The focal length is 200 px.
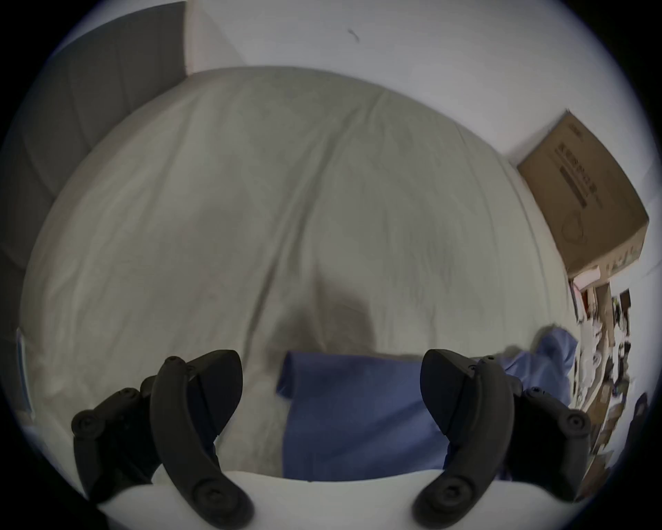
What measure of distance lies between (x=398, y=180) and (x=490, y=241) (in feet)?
0.515

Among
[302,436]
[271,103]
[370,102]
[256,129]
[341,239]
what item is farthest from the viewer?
[370,102]

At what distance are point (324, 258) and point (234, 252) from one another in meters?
0.067

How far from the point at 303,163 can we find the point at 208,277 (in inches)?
5.71

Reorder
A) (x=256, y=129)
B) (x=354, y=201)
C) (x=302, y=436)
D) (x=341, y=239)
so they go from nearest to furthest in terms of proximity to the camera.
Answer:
(x=302, y=436)
(x=341, y=239)
(x=354, y=201)
(x=256, y=129)

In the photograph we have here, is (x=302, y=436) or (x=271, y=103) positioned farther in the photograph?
(x=271, y=103)

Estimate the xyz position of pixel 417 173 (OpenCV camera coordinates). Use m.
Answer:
(0.116, -0.125, 0.230)

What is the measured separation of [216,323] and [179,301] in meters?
0.033

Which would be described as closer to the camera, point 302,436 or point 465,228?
point 302,436

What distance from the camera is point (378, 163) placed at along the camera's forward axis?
0.217 metres

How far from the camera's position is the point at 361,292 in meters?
0.137

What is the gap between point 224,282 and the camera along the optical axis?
12.1 cm

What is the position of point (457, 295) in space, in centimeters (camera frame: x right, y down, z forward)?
(11.9, 2.8, 16.0)

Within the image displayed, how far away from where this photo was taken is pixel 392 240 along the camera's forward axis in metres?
0.167

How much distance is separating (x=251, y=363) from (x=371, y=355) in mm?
76

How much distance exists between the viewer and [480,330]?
15.1 cm

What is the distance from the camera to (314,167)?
0.614 ft

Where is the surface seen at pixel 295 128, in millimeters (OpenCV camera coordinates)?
(-47, -182, 217)

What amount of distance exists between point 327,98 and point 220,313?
1.333 ft

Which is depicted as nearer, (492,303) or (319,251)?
(319,251)

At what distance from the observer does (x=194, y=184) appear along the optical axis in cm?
14.9

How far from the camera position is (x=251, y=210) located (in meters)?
0.149

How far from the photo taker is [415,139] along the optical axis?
0.934 ft
